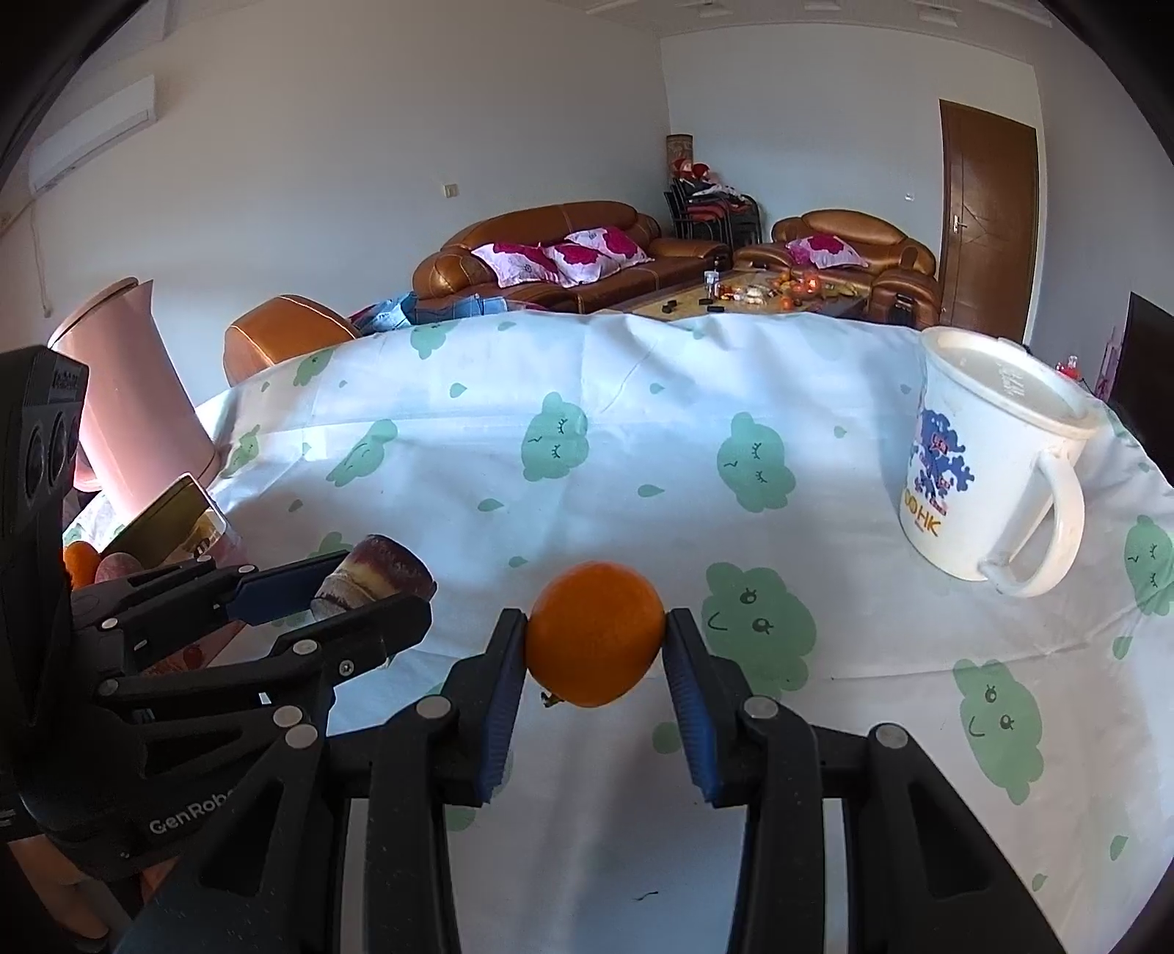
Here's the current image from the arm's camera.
Input: Report the depth value at the orange @ column 596, row 621.
Output: about 10.8 cm
Input: Let me know whether the orange @ column 596, row 621 exceeds 8 cm in width.
Output: no
